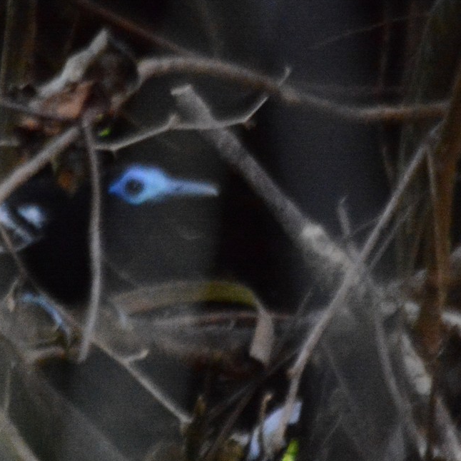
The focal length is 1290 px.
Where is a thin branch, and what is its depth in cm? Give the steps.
Pixel: (281, 89)
Opposite edges: (143, 61), (443, 115)
Size in pixels = √((443 - 143)² + (115 - 61)²) = 305 px
Real size ≈ 12.1 cm
Depth = focal length × real size / size in pixels = 1290 × 12.1 / 305 = 51.2 cm
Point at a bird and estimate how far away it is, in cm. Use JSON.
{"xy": [67, 223], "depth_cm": 52.5}
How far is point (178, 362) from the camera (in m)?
0.521
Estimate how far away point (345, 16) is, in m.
0.598
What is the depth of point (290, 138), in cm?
56.9
